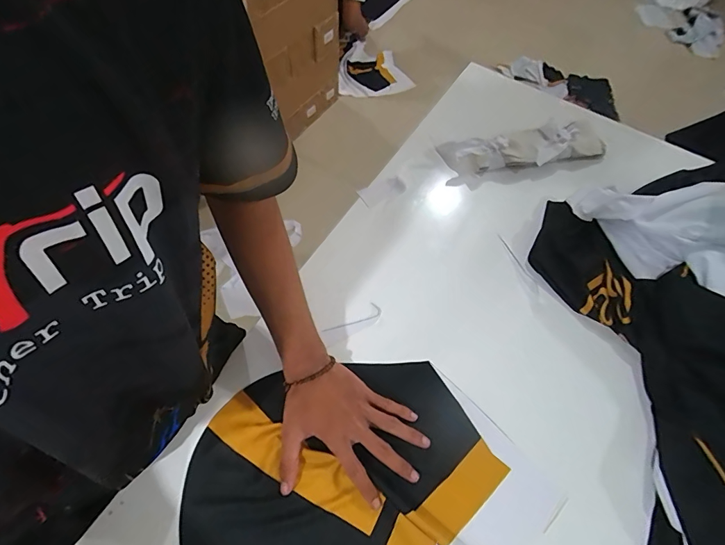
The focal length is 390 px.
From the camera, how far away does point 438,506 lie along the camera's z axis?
1.430 feet

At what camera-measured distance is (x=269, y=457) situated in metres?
0.452

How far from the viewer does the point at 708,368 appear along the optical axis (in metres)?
0.458

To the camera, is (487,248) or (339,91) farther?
(339,91)

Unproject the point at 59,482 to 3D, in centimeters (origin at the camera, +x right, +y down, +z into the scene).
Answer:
(-23.3, 16.2, 30.2)

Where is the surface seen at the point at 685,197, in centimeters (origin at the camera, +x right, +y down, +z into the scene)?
(43.7, -10.1, 53.1)

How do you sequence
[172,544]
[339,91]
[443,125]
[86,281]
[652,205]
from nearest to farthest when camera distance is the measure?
[86,281] < [172,544] < [652,205] < [443,125] < [339,91]

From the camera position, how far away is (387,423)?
0.465 meters

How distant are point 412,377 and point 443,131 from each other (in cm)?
63.0

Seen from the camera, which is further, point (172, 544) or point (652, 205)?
point (652, 205)

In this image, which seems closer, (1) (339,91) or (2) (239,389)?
(2) (239,389)

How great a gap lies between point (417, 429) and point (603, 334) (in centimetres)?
28.7

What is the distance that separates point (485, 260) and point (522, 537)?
359mm

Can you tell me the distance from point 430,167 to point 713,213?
389 millimetres

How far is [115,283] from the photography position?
9.30 inches

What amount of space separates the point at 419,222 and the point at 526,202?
0.175m

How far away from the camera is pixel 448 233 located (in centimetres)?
64.3

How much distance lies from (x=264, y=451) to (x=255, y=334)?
0.474ft

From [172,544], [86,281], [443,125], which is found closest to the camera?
[86,281]

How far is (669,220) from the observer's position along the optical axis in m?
0.524

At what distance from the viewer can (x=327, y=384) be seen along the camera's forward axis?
0.458 metres

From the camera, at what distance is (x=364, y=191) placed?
2.126 feet

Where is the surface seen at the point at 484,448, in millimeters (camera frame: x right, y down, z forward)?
(147, 211, 473)
